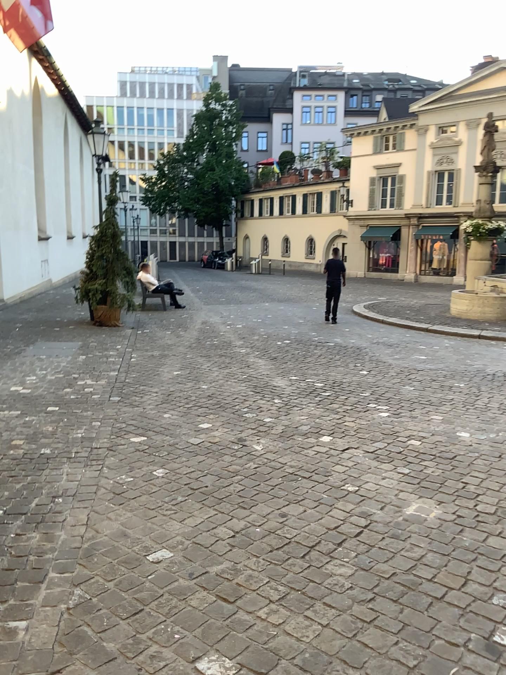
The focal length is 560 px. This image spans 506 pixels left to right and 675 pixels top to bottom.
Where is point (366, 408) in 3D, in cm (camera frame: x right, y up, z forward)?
(100, -68, 489)

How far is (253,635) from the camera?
192cm

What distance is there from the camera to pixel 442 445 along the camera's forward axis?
394cm

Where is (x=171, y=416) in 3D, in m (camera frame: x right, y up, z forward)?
(-0.66, -0.71, 4.62)

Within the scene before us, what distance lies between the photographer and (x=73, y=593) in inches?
84.6

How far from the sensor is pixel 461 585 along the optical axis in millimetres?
2230

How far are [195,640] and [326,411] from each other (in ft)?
10.0

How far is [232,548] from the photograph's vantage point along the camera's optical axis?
2.50 meters

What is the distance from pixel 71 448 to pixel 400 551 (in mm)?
2320

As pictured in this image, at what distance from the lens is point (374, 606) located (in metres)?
2.09

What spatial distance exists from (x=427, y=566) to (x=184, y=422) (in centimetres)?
250

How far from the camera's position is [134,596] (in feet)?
7.00

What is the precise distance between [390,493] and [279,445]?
39.7 inches

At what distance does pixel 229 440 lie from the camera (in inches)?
160

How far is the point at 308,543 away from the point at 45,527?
1.26m

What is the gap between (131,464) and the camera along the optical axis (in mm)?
3547

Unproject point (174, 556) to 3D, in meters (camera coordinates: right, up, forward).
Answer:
(-0.34, -0.98, 2.43)
